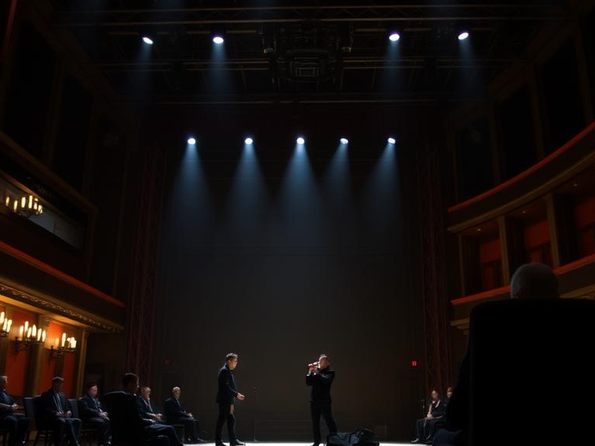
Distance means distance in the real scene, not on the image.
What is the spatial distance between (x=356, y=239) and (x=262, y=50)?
5544 mm

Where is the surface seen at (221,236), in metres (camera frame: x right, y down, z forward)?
(-2.12, 0.39, 15.71)

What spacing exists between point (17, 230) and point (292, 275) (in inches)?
269

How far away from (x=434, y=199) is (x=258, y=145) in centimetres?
512

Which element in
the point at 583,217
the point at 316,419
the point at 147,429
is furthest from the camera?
the point at 583,217

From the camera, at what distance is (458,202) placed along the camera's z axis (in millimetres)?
14395

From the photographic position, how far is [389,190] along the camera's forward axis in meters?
15.8

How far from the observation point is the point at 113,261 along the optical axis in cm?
1414

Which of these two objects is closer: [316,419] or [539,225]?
[316,419]

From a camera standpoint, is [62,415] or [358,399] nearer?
[62,415]

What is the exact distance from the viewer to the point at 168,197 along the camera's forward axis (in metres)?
15.6

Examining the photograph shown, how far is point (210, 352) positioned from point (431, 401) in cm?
577

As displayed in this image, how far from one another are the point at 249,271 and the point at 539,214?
761 centimetres

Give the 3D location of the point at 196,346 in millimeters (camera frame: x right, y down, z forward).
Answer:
(-2640, 3232, 14682)

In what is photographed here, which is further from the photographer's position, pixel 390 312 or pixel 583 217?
pixel 390 312

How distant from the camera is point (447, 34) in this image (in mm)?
12060

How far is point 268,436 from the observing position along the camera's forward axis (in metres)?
13.5

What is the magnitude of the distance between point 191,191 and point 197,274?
240 centimetres

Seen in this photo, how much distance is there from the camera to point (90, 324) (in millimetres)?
13098

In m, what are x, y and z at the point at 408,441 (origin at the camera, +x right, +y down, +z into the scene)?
(2.64, 5.20, 12.96)

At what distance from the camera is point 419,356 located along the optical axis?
13.9m

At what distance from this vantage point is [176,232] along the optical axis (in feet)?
51.5

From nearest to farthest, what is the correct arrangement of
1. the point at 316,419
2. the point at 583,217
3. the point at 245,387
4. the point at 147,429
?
the point at 147,429 → the point at 316,419 → the point at 583,217 → the point at 245,387
